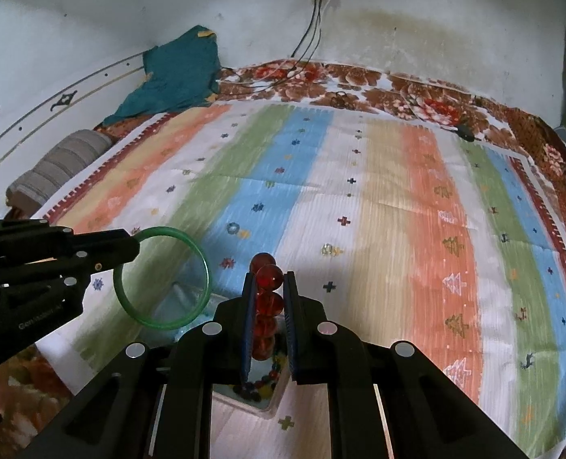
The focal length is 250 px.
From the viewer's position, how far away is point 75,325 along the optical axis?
248mm

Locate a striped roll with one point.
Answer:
(55, 168)

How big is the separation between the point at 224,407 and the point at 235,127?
62.6 cm

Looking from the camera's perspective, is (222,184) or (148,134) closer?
(222,184)

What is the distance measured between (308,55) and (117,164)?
2.747 feet

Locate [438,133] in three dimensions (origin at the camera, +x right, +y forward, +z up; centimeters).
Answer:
(45.8, 58.7, 27.4)

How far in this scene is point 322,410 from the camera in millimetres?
199

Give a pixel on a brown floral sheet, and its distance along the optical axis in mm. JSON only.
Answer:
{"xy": [396, 91], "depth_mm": 725}

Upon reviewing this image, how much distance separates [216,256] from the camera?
1.139ft

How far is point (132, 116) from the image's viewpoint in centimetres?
75.8

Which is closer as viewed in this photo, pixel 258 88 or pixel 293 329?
pixel 293 329

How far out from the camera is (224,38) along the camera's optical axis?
0.870m

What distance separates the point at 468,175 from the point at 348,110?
0.407m

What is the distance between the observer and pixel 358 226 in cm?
36.7

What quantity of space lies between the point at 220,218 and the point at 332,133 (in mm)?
360

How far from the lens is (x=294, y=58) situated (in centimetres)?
87.2

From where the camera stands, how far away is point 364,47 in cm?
74.8

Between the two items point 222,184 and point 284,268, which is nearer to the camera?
point 284,268

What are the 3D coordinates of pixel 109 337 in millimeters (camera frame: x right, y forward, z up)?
(-225, 246, -144)
